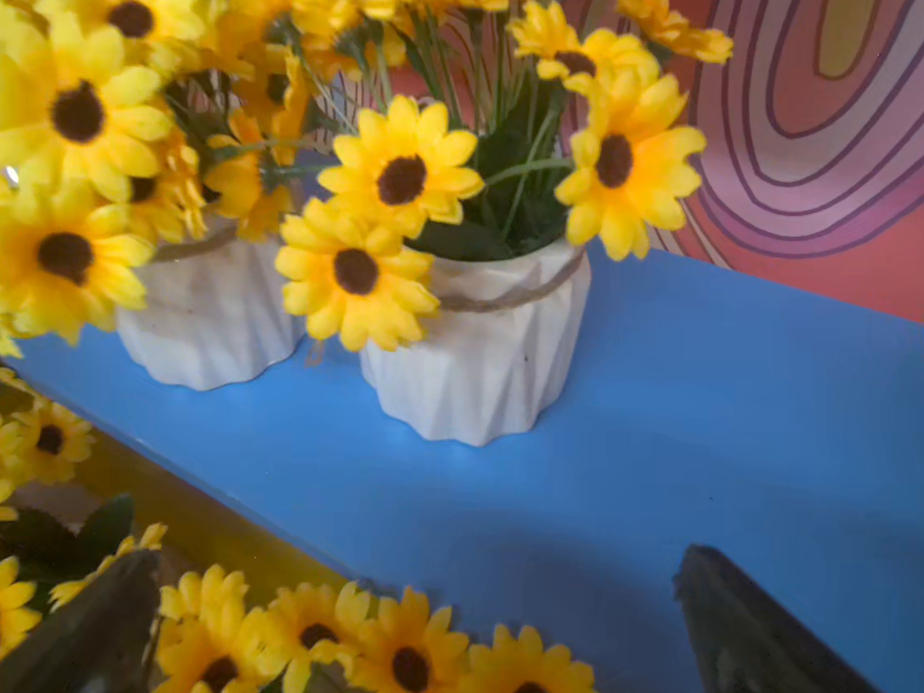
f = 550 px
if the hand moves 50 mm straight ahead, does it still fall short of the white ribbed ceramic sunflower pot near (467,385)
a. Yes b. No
a.
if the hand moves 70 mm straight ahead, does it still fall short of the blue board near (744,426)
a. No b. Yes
b.
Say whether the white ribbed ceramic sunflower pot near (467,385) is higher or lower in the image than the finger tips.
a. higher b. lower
a.
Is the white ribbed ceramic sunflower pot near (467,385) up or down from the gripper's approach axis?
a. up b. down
b.
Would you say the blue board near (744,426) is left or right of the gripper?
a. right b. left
a.
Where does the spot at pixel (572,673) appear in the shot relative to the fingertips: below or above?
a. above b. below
b.
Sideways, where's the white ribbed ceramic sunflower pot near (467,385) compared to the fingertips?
right: 14 mm
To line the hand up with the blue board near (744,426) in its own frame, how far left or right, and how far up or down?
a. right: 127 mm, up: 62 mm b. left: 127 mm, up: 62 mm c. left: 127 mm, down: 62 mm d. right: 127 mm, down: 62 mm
d.
